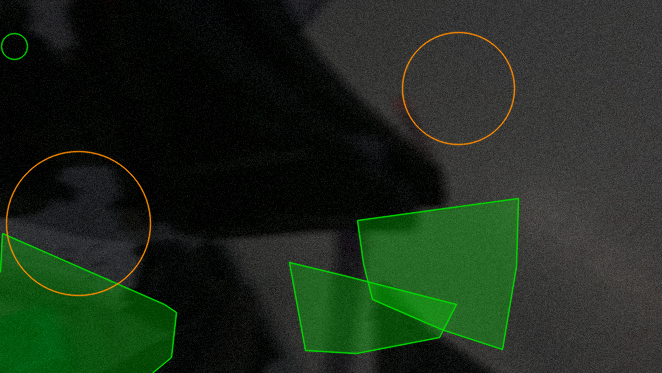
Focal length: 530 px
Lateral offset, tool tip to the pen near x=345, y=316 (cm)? right by 1.0
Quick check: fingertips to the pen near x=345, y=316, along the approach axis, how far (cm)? 1.9
